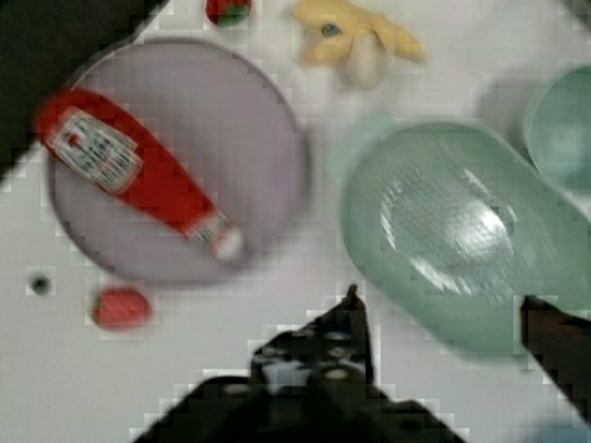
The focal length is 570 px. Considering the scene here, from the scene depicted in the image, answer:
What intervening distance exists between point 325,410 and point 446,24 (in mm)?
549

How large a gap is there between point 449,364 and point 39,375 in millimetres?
409

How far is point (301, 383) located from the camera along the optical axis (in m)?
0.11

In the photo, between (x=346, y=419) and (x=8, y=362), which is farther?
(x=8, y=362)

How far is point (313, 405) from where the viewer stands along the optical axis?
0.11 metres

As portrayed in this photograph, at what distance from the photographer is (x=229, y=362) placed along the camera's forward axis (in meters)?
0.59

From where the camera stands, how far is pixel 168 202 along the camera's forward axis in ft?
1.77

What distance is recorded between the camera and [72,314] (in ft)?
1.96

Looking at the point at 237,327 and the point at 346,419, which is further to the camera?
the point at 237,327

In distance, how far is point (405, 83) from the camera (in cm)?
57.6

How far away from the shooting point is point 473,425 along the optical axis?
0.56 m

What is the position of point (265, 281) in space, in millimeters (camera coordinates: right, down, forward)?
(-31, 61, 584)

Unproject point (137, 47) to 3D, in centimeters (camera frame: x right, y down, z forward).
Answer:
(-15.6, -17.4, 58.4)

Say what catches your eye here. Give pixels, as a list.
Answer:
- strainer (468,229)

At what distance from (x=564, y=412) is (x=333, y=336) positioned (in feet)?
1.71

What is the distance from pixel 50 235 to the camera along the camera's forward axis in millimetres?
599

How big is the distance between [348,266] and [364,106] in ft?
0.54
